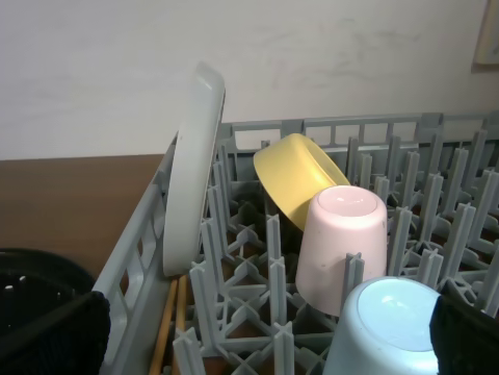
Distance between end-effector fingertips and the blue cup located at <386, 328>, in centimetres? Straight-line range from the fingertips to the blue cup located at <386, 328>: 9.6 centimetres.
